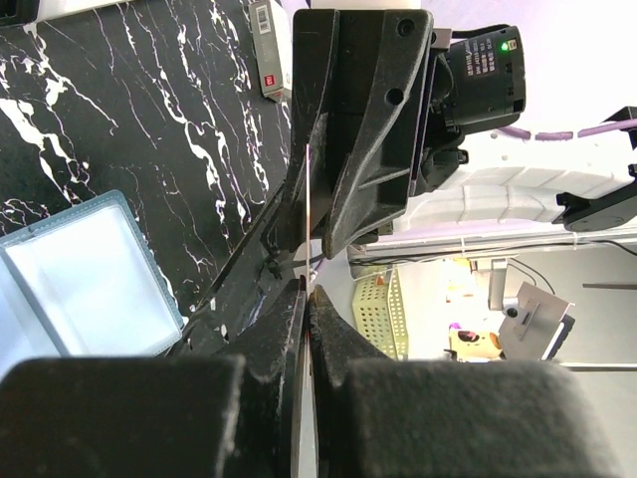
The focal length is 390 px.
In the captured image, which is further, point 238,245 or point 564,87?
point 564,87

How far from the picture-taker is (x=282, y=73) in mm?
500

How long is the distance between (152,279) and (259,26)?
0.39m

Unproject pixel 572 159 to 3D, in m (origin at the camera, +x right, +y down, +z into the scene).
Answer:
(0.241, -0.076, 0.356)

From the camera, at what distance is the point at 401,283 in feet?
3.35

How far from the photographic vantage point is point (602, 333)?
2.78m

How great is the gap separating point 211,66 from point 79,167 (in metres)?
0.21

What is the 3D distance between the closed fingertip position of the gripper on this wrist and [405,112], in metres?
0.11

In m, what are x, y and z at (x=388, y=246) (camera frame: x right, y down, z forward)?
(0.169, 0.010, 0.856)

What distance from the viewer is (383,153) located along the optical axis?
0.20 metres

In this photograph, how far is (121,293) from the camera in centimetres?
23.1

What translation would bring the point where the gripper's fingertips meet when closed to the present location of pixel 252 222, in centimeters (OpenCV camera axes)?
(-6.6, -4.1, 29.9)

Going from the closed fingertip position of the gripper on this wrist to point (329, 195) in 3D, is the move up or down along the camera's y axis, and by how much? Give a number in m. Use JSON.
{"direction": "up", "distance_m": 0.042}

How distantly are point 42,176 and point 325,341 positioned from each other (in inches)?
8.12

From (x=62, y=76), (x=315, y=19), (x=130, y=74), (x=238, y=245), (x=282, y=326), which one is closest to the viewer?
(x=282, y=326)

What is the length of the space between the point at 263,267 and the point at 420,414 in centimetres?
44.1

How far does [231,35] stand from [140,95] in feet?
0.66

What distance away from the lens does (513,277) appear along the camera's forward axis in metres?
0.95

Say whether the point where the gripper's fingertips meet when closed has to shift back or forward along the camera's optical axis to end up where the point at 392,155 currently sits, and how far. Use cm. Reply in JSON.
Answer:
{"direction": "forward", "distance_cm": 5.3}

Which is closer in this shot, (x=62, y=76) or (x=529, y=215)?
(x=62, y=76)

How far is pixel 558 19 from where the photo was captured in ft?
1.97

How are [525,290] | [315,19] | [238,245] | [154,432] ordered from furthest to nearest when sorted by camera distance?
[525,290] > [238,245] > [315,19] > [154,432]

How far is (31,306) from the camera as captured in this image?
0.20 metres

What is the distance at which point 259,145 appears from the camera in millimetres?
487

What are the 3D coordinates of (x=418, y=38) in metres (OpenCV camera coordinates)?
(0.048, -0.090, 0.172)

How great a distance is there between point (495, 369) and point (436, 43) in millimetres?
200

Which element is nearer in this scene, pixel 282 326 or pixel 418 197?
pixel 282 326
